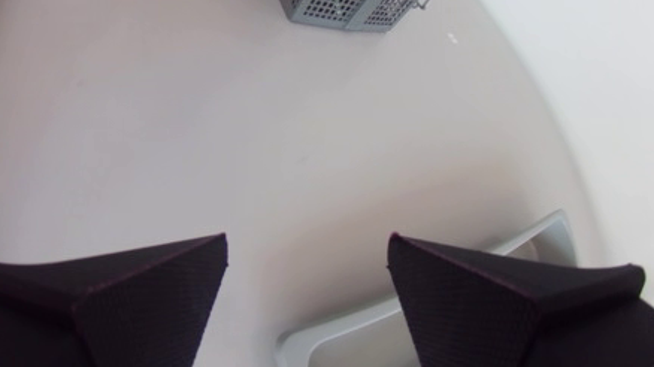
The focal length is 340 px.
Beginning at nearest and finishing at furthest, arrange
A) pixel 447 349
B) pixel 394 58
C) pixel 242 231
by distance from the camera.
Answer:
pixel 447 349, pixel 242 231, pixel 394 58

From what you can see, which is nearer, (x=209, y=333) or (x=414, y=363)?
(x=209, y=333)

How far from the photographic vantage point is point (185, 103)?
9.05 inches

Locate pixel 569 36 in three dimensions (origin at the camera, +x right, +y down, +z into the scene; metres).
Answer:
(0.510, -0.289, 0.522)

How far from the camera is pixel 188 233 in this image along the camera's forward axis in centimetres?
20.1

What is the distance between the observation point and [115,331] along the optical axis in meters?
0.050

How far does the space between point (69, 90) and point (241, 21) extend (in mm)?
168

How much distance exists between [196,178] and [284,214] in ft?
0.217

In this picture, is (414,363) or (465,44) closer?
(414,363)

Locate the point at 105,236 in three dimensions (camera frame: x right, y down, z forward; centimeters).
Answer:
(-13.3, 3.5, 17.3)

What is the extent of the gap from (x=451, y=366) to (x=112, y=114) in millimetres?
239

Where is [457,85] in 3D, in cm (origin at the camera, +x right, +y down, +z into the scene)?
(17.8, -12.9, 42.3)

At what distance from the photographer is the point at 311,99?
28.8cm

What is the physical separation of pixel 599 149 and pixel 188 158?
728 mm

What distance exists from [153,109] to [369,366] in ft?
0.796

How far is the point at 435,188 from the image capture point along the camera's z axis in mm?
321

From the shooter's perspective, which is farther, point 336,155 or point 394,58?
point 394,58

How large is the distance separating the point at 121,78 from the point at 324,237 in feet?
0.635

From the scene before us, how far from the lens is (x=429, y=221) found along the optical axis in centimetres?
30.1

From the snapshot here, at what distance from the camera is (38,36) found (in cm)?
18.0

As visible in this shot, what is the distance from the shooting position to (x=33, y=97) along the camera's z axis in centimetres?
16.9

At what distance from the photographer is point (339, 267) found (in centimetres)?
24.2

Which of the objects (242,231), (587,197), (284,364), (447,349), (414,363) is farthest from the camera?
(587,197)
